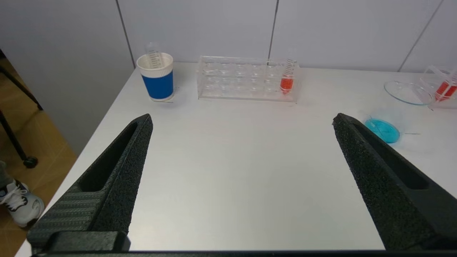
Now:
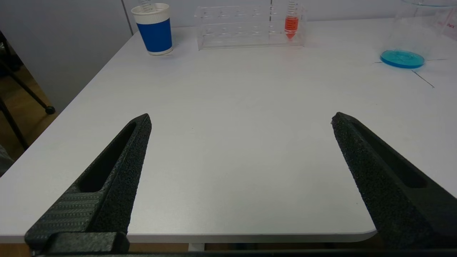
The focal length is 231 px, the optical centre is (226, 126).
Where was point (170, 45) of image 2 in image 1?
[172, 92]
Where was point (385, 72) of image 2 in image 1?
hidden
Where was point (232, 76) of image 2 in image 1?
[229, 138]
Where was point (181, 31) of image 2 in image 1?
[183, 70]
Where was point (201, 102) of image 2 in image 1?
[200, 171]
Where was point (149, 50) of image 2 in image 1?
[151, 97]
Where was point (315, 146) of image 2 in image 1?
[296, 232]
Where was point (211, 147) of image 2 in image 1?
[208, 227]
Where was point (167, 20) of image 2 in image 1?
[170, 72]
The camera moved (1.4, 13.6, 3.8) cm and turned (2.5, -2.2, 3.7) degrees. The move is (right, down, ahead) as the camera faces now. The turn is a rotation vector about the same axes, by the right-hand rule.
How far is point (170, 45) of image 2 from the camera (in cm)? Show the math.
Match in image 1: (172, 92)
Lens distortion: small
Corrected for the turn = (172, 92) rotated by (-2.5, 2.2, -3.7) degrees = (180, 106)
Shift in y = 106 − 45 = 61 px
Pixels from centre = 106 − 126 = -20 px
Depth = (focal length × move down − pixels from centre × move ahead) ÷ shift = (231 × 13.6 − (-20) × 3.8) ÷ 61 = (3141.6 − (-76)) ÷ 61 = 3217.6 ÷ 61 = 52.7 cm
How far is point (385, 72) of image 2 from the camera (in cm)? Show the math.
Match in image 1: hidden, so can't triangulate
Estimated depth ≈ 40.2 cm
